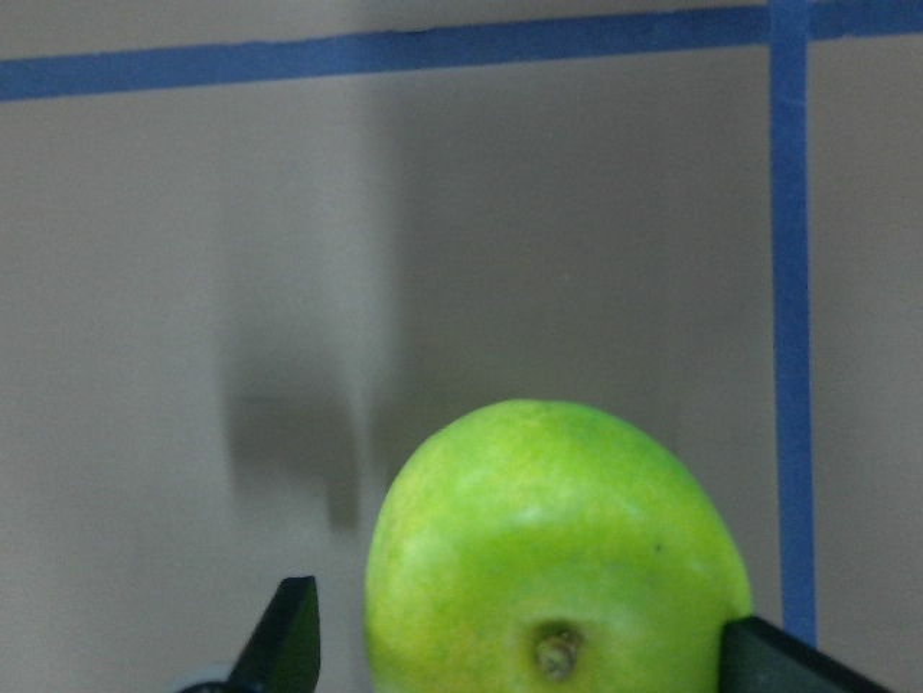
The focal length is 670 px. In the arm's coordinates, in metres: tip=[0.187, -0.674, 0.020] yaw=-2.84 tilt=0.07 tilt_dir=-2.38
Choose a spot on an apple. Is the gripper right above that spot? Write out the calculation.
Apple: pixel (550, 555)
Going straight down, the gripper lands at: (517, 589)
Offset right in the picture ~ 0.001 m
Offset up in the picture ~ 0.022 m
Picture right, in the arm's axes = (cos(yaw), sin(yaw)) = (cos(-2.84), sin(-2.84)) = (-0.955, -0.297)
Picture up, in the arm's axes = (-sin(yaw), cos(yaw)) = (0.297, -0.955)
Move = offset right * picture right + offset up * picture up = 0.001 * (-0.955, -0.297) + 0.022 * (0.297, -0.955) = (0.006, -0.021) m
New position = tip + move = (0.187, -0.674) + (0.006, -0.021) = (0.193, -0.695) m
Length of the move = sqrt(0.006**2 + (-0.021)**2) = 0.022 m
Lined up (within 0.02 m)? 0.022 >= 0.02, so no
